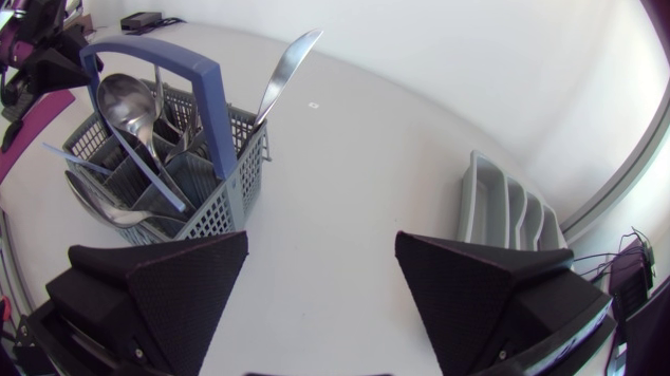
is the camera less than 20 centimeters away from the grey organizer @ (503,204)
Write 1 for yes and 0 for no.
0

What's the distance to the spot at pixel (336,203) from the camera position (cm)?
approx. 33.2 centimeters

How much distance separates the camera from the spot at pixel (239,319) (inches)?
approx. 8.3 inches

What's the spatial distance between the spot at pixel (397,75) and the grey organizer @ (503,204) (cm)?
approx. 45.0 centimeters

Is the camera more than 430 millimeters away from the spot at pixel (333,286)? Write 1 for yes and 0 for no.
0

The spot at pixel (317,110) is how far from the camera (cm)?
approx. 44.9 centimeters

